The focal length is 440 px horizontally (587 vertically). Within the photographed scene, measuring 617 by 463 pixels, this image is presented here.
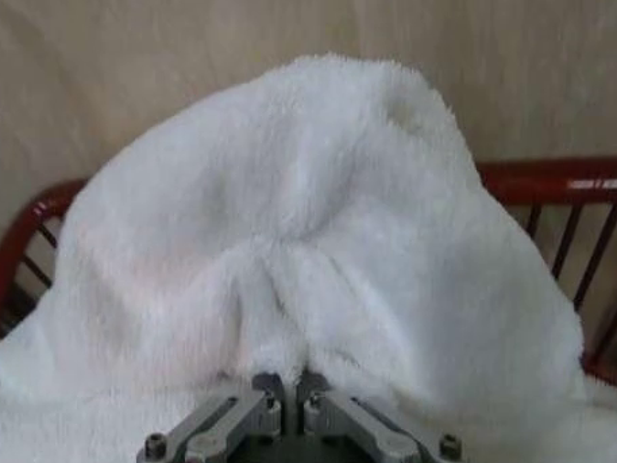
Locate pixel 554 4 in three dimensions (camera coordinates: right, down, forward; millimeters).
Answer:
(110, -77, 209)

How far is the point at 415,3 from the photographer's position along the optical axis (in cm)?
20.8

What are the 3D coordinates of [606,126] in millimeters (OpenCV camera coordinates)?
(160, -42, 252)

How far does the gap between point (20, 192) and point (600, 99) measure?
14.59 inches

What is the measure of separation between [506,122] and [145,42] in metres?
0.198

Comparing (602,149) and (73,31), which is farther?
(602,149)

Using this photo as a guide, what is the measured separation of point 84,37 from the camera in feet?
0.722

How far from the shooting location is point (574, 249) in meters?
0.281

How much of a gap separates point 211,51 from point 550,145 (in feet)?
0.634

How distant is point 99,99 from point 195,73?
0.205 ft

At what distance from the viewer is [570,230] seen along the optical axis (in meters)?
0.257

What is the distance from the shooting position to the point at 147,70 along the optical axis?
0.769 feet

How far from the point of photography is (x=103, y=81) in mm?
239

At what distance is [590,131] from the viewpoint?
25.4 cm

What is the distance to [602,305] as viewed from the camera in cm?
31.6

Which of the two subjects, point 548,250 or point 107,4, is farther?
point 548,250
